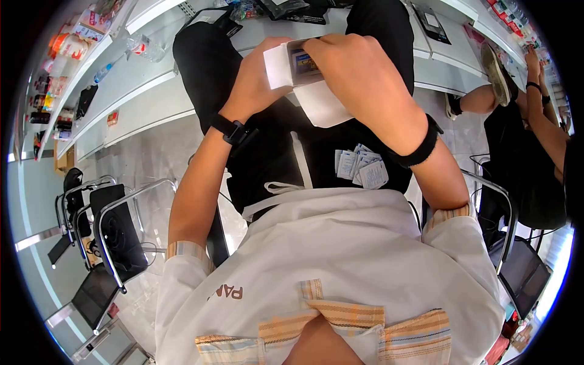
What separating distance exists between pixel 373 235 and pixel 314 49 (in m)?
0.26

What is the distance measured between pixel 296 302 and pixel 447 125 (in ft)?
4.62

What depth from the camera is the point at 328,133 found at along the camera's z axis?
1.042 ft

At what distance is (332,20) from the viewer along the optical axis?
43.8cm

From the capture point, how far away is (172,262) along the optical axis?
0.22 metres

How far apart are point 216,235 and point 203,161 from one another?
16.3cm

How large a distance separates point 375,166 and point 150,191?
4.757 ft

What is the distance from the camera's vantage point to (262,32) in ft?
1.52

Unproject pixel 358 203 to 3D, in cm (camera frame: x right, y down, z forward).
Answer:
(10.9, 3.9, 30.3)

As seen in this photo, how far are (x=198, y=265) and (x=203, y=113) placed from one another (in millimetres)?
292

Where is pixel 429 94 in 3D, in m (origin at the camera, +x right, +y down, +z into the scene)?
(0.909, -0.580, 0.902)

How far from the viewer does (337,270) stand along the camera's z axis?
0.20 meters

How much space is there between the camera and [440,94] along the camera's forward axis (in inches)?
35.33

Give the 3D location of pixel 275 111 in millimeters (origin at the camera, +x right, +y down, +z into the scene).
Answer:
(-33, -130, 332)

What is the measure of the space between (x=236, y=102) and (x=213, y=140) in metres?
0.07

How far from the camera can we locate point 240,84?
0.23 meters

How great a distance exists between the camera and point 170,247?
0.24m

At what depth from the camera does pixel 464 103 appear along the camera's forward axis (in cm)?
77.0
